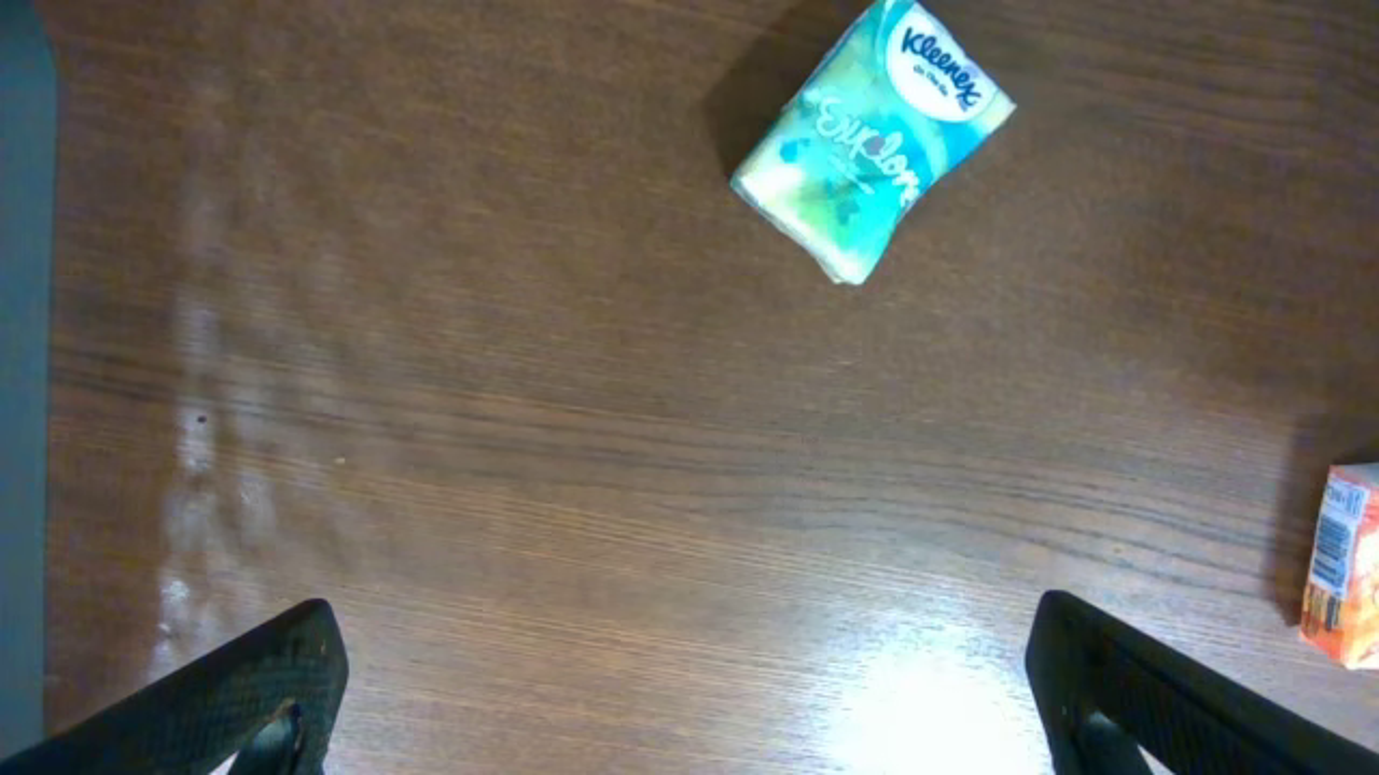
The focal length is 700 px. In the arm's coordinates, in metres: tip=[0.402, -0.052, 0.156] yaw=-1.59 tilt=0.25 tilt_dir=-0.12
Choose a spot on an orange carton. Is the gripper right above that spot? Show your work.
Orange carton: at (1343, 580)
Where the gripper would land: (677, 387)
Error right in the picture ≈ 0.256 m
Error up in the picture ≈ -0.071 m
Picture right, in the arm's axes = (cos(yaw), sin(yaw)) = (cos(-1.59), sin(-1.59)) = (-0.019, -1.000)
Picture up, in the arm's axes = (-sin(yaw), cos(yaw)) = (1.000, -0.019)
Move = error right × picture right + error up × picture up = 0.256 × (-0.019, -1.000) + (-0.071) × (1.000, -0.019) = (-0.076, -0.255) m
Target = tip + move = (0.402, -0.052) + (-0.076, -0.255) = (0.326, -0.307) m
Length of the move = √((-0.076)² + (-0.255)²) = 0.266 m
Lined up (within 0.02 m)? 0.266 ≥ 0.02, so no
